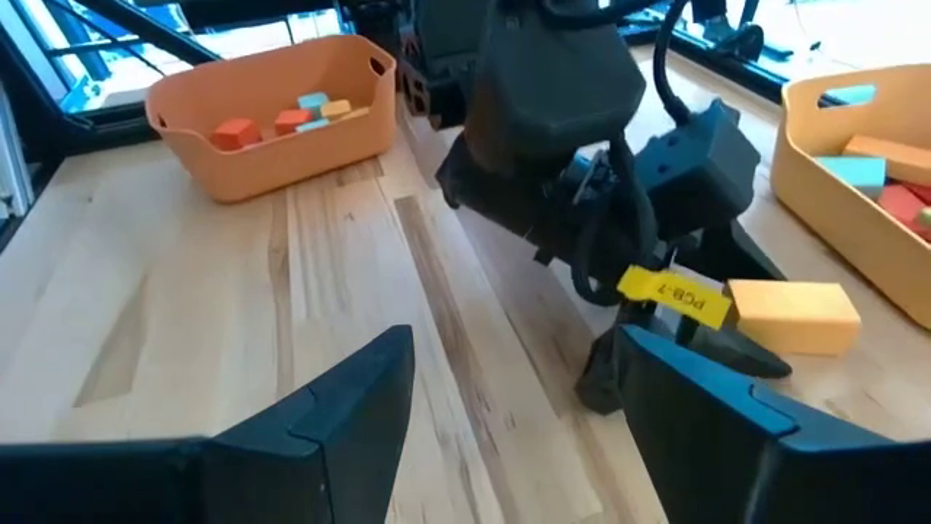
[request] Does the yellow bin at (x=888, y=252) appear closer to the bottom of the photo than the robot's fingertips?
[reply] no
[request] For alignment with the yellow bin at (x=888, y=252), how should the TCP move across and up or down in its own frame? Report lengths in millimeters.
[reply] 232mm to the right, 35mm down
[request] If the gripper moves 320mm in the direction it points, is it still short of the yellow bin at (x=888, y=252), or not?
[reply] no
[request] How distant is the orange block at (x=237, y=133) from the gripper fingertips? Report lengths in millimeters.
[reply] 437mm
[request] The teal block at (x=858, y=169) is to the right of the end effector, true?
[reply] yes
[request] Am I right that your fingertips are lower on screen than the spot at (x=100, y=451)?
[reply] no
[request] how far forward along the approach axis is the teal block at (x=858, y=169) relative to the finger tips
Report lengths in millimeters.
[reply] 242mm
